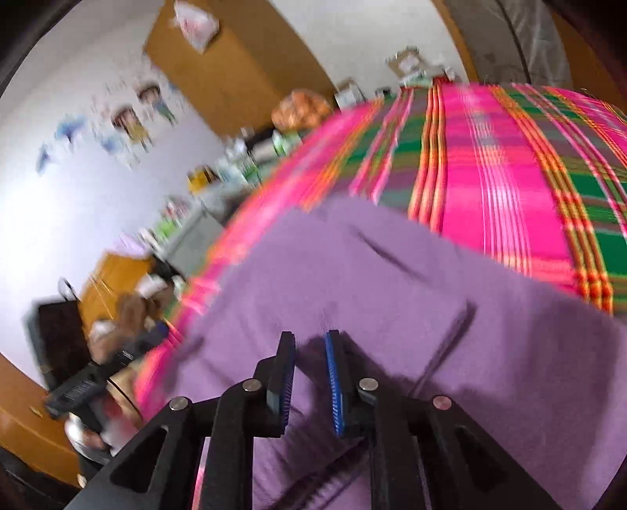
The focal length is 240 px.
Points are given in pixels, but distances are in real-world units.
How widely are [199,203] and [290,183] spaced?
1.340 meters

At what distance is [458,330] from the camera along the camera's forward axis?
0.306 ft

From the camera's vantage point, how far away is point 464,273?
107mm

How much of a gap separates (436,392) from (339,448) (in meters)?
0.051

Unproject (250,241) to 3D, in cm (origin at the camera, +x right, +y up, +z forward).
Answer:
(-7.5, 4.2, 29.2)

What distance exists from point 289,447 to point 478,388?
9.3 cm

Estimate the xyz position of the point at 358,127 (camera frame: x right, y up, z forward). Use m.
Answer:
(0.084, 0.258, 0.357)

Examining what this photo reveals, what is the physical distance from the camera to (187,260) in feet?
4.047

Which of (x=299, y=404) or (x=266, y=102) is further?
(x=266, y=102)

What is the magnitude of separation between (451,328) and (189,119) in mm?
2102

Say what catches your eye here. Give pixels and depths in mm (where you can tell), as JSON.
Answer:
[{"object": "purple garment", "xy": [392, 298], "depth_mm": 116}, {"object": "plaid sheet", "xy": [510, 177]}]

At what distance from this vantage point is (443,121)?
234 millimetres

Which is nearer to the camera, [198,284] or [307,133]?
[198,284]

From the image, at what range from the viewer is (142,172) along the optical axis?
1.286 meters

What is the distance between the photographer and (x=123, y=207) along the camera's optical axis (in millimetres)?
1236

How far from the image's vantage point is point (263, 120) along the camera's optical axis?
1.276 meters

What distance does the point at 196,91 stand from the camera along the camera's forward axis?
3.996 feet

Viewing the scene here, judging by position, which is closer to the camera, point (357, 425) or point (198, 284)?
point (357, 425)
